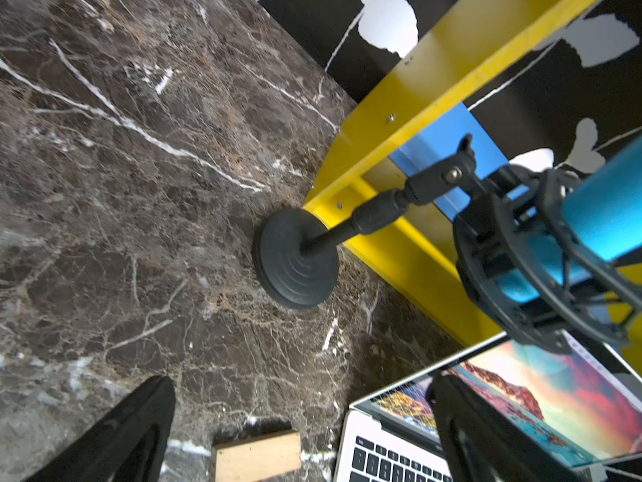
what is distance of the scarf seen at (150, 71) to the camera I can't tell, because I don't see any scarf.
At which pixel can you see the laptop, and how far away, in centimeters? (382, 442), 30 cm
